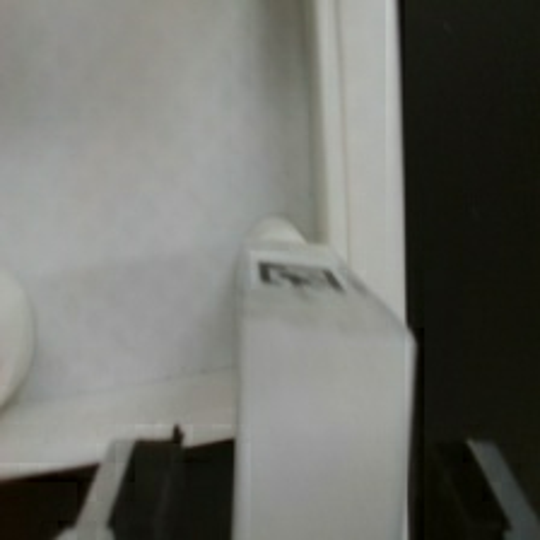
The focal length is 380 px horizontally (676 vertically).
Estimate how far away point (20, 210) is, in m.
0.149
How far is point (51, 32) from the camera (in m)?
0.143
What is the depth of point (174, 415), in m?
0.140
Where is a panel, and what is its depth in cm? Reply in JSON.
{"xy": [145, 194], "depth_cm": 15.3}
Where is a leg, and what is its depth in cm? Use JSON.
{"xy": [326, 386], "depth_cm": 7.3}
